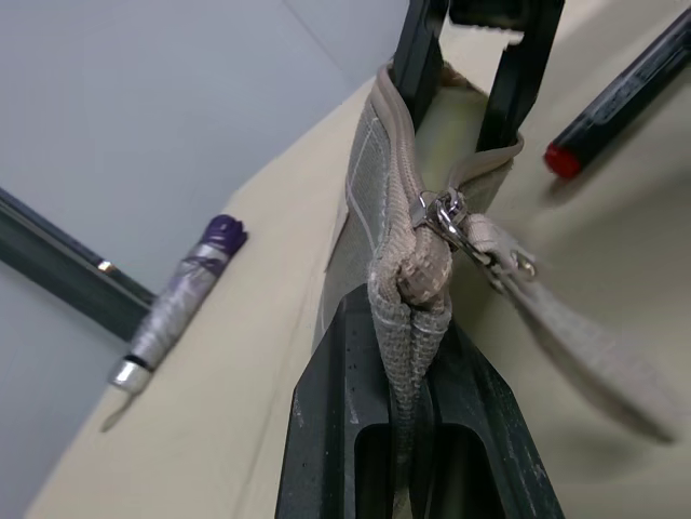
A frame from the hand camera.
### Depth of the spot at pixel column 346, row 300 from the viewer in cm?
7.8 centimetres.

### Report the depth value at the spot at pixel column 126, row 427. Use cm.
38.1 centimetres.

### Could you check which is nearer to the camera, the spot at pixel column 613, row 77 or the spot at pixel column 470, row 137?
The spot at pixel column 470, row 137.

### How big is the depth gap between the spot at pixel column 130, row 381 and the spot at pixel column 417, row 388 in cm?
34.9 centimetres.

### Does the spot at pixel column 146, row 329 sit beyond the 30 centimetres mark from the camera? Return a boolean.
True

### What's the distance between the spot at pixel column 346, row 300 and the spot at pixel column 130, row 381 in cm?
41.2 centimetres.

### Find the distance between the spot at pixel column 146, row 329 and the spot at pixel column 417, row 388. Use cm.
43.8 centimetres.

### What distance separates the spot at pixel column 470, row 137 from the spot at pixel column 126, row 427 in cm?
39.2 centimetres.

